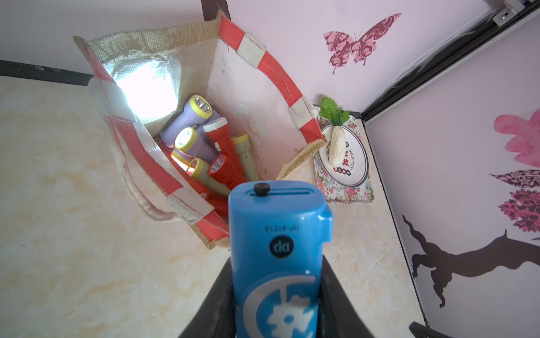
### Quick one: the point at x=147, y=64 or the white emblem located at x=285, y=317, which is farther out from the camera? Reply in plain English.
That's the point at x=147, y=64.

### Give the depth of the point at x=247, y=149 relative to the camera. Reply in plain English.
Roughly 41 centimeters from the viewpoint.

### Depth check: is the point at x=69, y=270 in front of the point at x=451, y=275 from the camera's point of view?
yes

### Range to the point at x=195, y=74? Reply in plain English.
About 32 centimeters from the camera.

